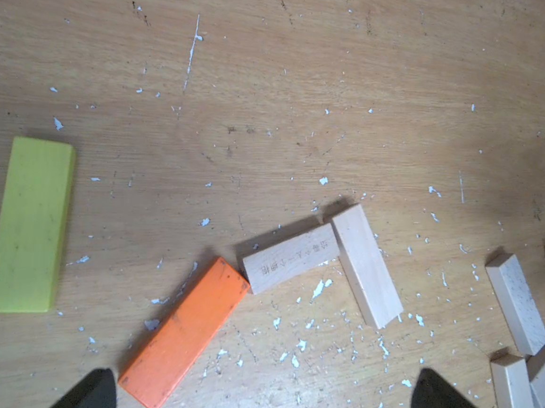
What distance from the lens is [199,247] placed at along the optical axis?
0.708ft

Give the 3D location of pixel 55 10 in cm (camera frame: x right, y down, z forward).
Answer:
(-13.9, -11.7, 19.7)

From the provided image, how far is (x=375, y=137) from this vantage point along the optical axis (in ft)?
0.958

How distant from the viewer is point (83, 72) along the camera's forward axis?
199 millimetres

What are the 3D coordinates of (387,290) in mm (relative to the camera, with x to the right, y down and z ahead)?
(91, 64, 259)

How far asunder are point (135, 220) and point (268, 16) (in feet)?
0.616

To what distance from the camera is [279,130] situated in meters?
0.253

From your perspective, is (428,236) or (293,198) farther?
(428,236)

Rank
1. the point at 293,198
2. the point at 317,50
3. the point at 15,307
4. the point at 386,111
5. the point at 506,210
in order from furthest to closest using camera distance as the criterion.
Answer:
the point at 506,210 > the point at 386,111 > the point at 317,50 > the point at 293,198 > the point at 15,307

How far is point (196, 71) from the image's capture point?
0.231m

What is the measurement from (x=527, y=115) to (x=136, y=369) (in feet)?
1.553

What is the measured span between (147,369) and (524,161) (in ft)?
1.418

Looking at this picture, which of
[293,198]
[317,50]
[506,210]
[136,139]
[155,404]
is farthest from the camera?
[506,210]

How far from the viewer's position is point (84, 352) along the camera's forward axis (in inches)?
7.07

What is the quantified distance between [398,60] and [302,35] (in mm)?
104

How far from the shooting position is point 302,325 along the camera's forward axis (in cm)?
24.0

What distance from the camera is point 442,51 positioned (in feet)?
1.127

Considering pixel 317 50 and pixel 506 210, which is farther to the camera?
pixel 506 210

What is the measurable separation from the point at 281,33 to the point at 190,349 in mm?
236

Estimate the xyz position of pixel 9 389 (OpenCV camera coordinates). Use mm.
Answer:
(-142, 94, 163)

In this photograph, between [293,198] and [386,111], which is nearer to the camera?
[293,198]

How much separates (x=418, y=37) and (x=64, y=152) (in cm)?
33.5

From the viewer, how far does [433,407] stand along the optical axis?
0.085 meters
